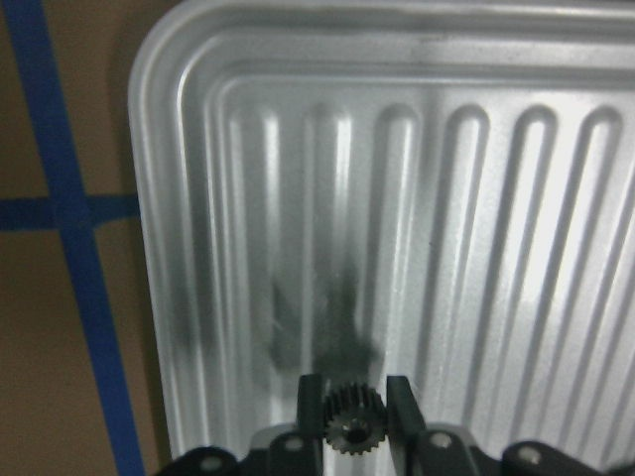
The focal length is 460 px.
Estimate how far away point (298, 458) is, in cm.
10.7
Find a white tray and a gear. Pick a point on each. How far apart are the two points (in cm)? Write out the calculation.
White tray: at (387, 187), depth: about 13.9 cm
Gear: at (353, 407), depth: about 14.2 cm
Offset in the image plane: about 6.8 cm
Depth offset = 14.2 - 13.9 = 0.3 cm
Total distance = sqrt(offset in the image plane^2 + depth offset^2) = sqrt(6.8^2 + 0.3^2) = 6.8 cm
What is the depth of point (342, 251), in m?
0.145
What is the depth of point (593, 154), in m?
0.140
